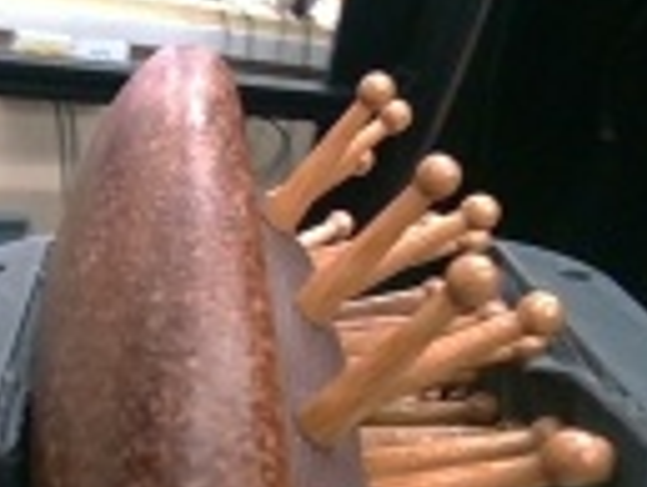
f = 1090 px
<question>Does the point at (x=117, y=303) fall at a range of less than 0.039m from the camera? Return JSON.</question>
<answer>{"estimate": false}</answer>
<question>distance camera the point at (x=82, y=97)
Measure in m. Roughly is fine. Return JSON.</question>
<answer>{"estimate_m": 1.07}</answer>
<question>What's the distance to the point at (x=102, y=223) from the camera position (m)? Roughly is fine. Return JSON.</question>
<answer>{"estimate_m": 0.08}</answer>
<question>How far does the camera sit from the point at (x=599, y=303) (m)? Roughly is fine. Return JSON.</question>
<answer>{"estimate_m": 0.10}</answer>
<question>The point at (x=634, y=369) farther than the point at (x=198, y=449) by (m)? Roughly is fine. Return JSON.</question>
<answer>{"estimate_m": 0.02}</answer>
<question>The point at (x=599, y=303) to the point at (x=198, y=449), how far (m)? Roughly is fine. Return JSON.</question>
<answer>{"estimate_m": 0.05}</answer>
<question>At what distance from the camera does the point at (x=388, y=384) appear (m)? Roughly is fine. Return JSON.</question>
<answer>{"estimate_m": 0.09}</answer>
